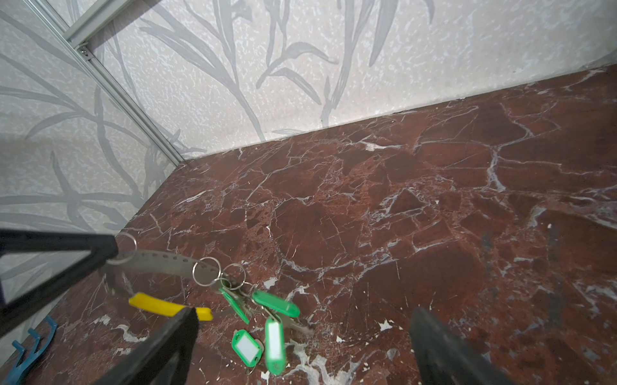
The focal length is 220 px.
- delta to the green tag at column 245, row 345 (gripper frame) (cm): left: 6.4, then down: 18.4, then forward: 9.6
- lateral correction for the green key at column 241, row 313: left
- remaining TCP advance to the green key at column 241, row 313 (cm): 11.1
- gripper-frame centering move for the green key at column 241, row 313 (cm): left: 6.9, then down: 14.9
